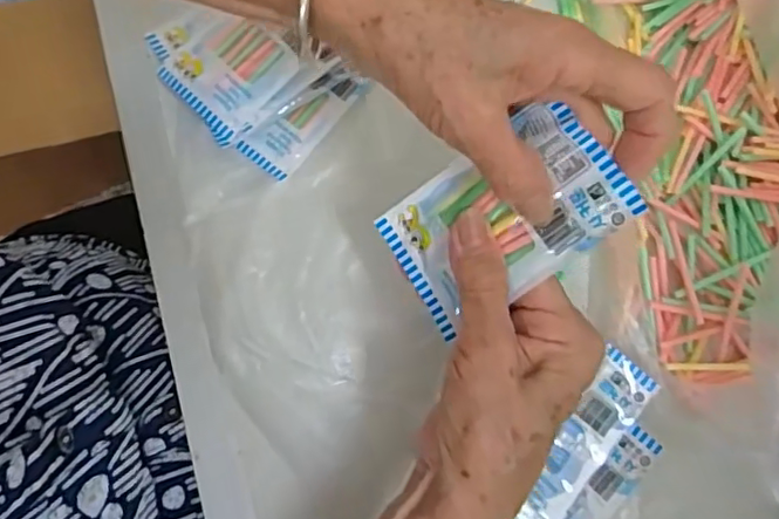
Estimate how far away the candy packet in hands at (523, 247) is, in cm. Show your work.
Edge pixels: (409, 280), (603, 145)
True size ≈ 10.2 cm
Size in the image = sqrt((603 - 409)^2 + (280 - 145)^2) = 236 px
Focal length ≈ 650 px
Depth = focal length * true size / size in the image = 650 * 10.2 / 236 = 28.1 cm
